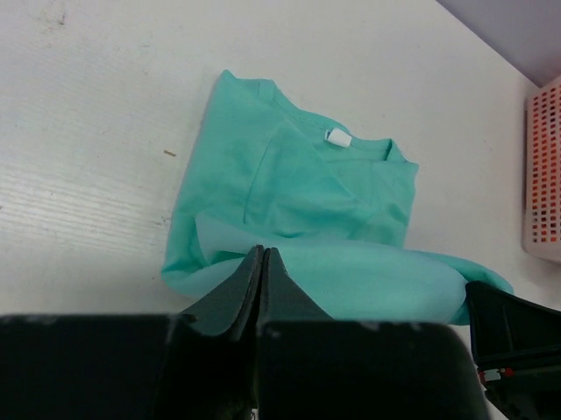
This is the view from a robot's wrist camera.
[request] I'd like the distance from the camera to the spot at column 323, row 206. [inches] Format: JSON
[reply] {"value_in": 13.7}
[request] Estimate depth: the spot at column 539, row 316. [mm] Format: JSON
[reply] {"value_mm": 233}
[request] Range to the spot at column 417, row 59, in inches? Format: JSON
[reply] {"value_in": 18.0}
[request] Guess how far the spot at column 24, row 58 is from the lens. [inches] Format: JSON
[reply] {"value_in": 9.6}
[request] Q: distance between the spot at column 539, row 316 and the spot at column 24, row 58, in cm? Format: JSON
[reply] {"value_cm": 40.4}
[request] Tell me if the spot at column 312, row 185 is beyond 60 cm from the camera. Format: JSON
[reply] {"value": false}
